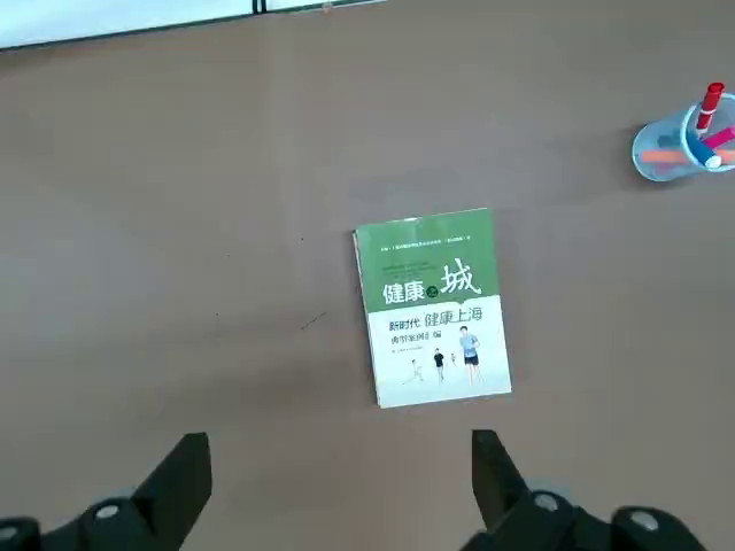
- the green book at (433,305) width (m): 0.175
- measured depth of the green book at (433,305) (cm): 57.4
